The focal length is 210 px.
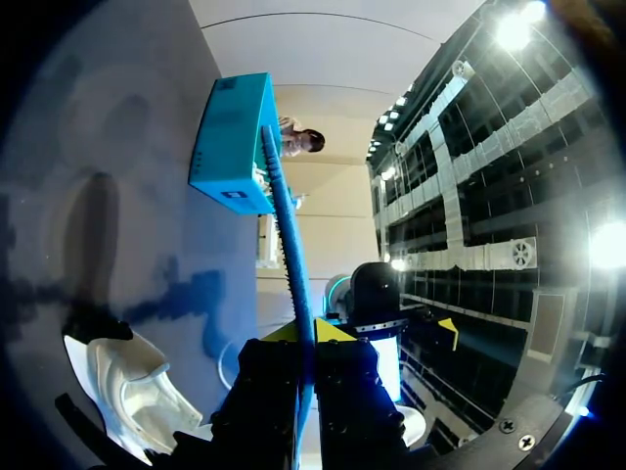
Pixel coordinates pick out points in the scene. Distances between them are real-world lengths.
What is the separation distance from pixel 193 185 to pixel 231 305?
0.415m

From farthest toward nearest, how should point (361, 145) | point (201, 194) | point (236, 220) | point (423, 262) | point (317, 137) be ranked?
point (423, 262)
point (361, 145)
point (317, 137)
point (236, 220)
point (201, 194)

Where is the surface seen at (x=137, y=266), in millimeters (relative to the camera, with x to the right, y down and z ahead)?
(-246, 38, 215)

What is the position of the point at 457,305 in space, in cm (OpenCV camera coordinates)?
(335.9, 149.8, 371.6)

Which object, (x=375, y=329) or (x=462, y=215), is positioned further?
(x=462, y=215)

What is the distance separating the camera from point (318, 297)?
2224mm

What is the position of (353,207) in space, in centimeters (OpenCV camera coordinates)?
(55.5, -42.6, 264.2)

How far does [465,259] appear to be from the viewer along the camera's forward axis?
3562 mm

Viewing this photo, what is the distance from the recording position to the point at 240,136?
1.173 ft

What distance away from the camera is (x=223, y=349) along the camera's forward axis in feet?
1.711

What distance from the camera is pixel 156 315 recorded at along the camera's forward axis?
248 millimetres

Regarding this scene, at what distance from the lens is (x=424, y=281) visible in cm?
495.8

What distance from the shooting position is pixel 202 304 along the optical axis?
16.76 inches

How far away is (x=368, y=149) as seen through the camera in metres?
2.604

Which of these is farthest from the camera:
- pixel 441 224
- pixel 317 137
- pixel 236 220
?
pixel 441 224

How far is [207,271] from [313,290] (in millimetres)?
1873

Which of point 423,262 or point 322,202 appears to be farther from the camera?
point 423,262

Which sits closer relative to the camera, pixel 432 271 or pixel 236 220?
pixel 236 220

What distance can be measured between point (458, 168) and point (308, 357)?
16.832ft

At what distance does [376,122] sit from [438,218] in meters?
3.440

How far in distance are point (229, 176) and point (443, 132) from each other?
5.539 m

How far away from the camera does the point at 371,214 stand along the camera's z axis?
2.630 meters

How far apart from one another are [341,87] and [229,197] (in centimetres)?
166.9
